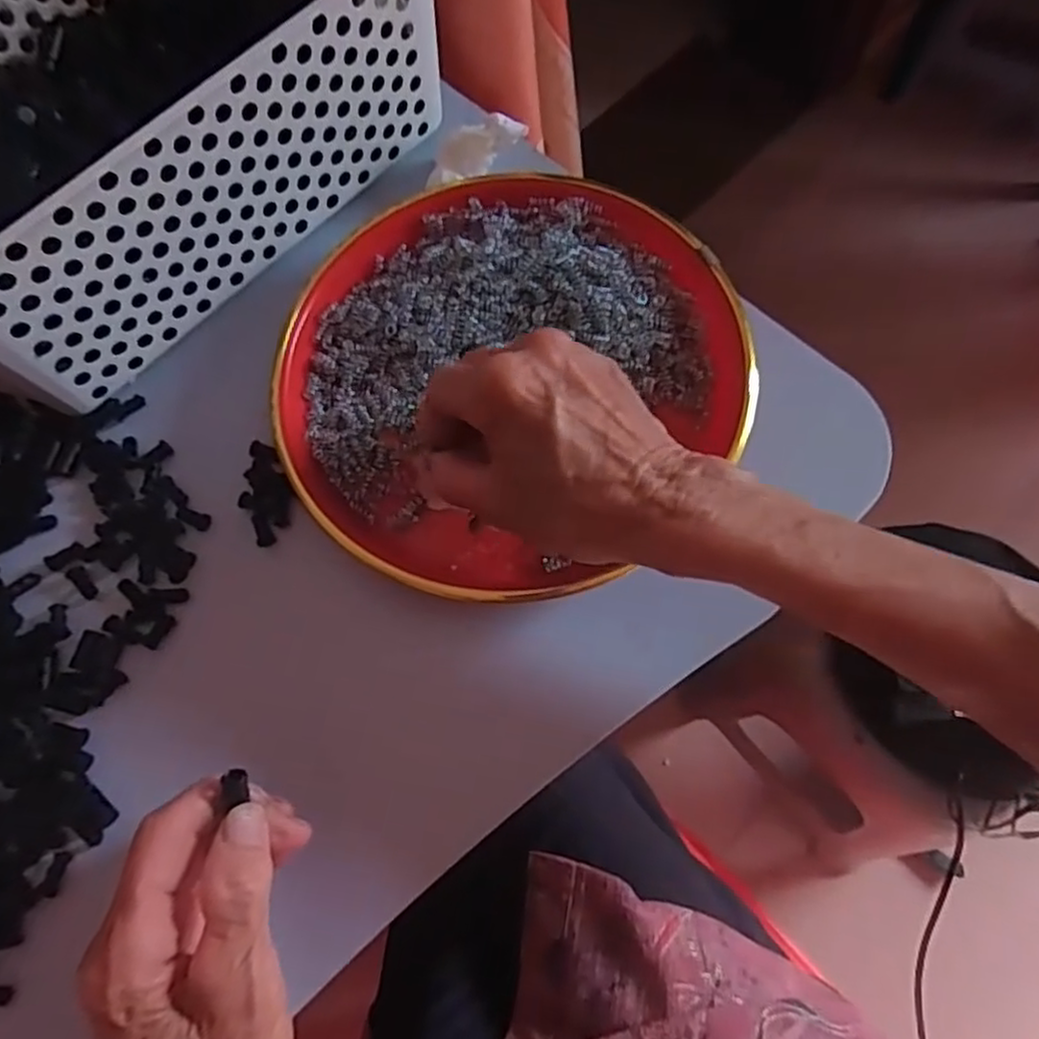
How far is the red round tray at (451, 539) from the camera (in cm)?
34.6
